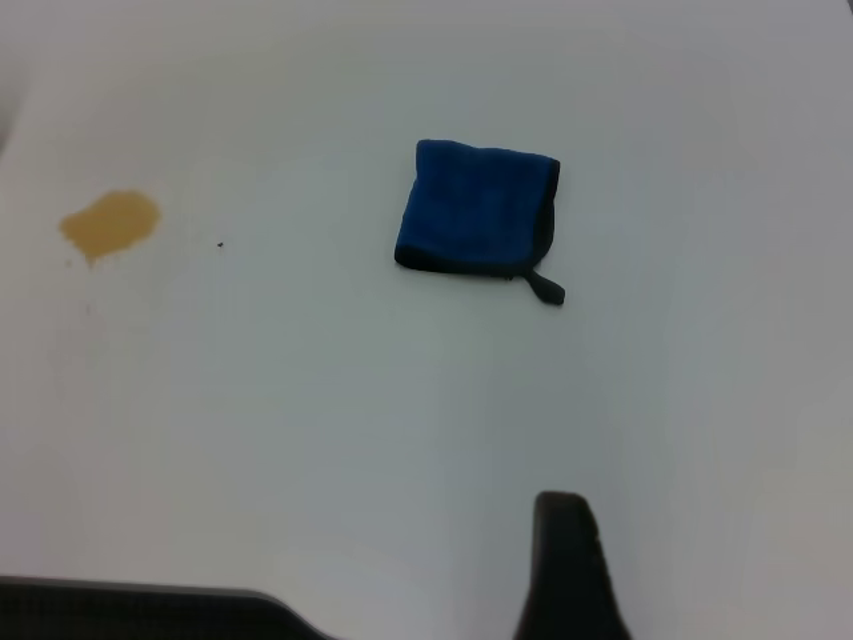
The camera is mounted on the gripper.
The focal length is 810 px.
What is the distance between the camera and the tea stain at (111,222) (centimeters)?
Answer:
60.4 cm
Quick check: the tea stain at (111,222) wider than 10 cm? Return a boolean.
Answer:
false
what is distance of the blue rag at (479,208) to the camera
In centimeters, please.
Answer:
59.0 cm
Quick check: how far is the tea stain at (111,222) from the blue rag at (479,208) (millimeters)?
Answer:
272 mm
